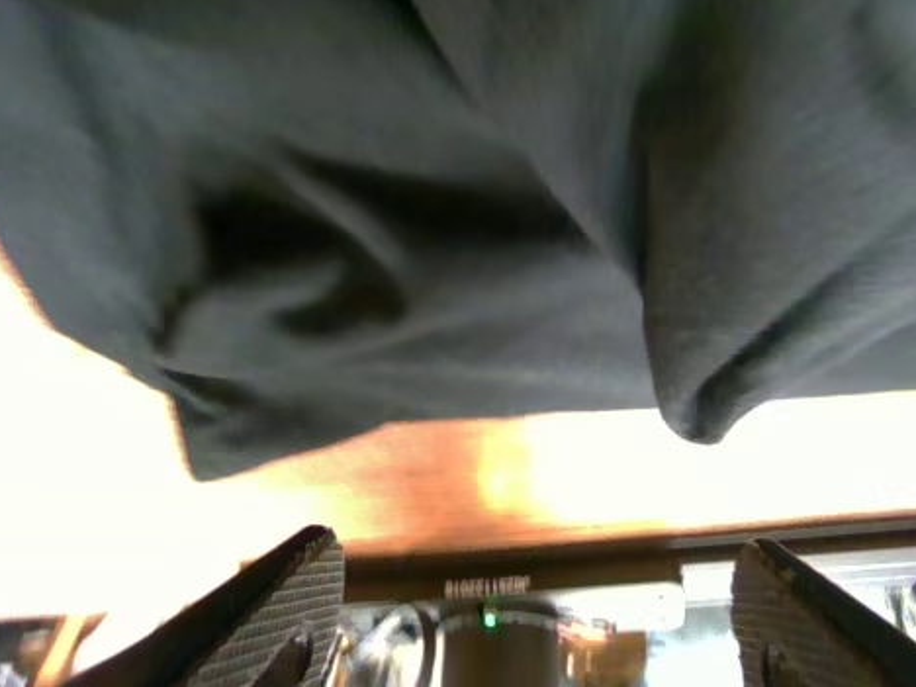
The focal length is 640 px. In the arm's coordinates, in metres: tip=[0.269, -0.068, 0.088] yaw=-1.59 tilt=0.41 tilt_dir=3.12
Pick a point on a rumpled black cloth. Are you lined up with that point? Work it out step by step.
Rumpled black cloth: pixel (560, 198)
Spot straight below the gripper: (542, 176)
Gap right in the image ≈ 0.005 m
Gap up in the image ≈ -0.008 m
Image right, in the arm's axes = (cos(yaw), sin(yaw)) = (cos(-1.59), sin(-1.59)) = (-0.019, -1.000)
Image up, in the arm's axes = (-sin(yaw), cos(yaw)) = (1.000, -0.019)
Move = gap right × image right + gap up × image up = 0.005 × (-0.019, -1.000) + (-0.008) × (1.000, -0.019) = (-0.008, -0.005) m
New position = tip + move = (0.269, -0.068) + (-0.008, -0.005) = (0.261, -0.073) m
Distance to move = √((-0.008)² + (-0.005)²) = 0.009 m
Lined up (within 0.02 m)? 0.009 < 0.02, so yes
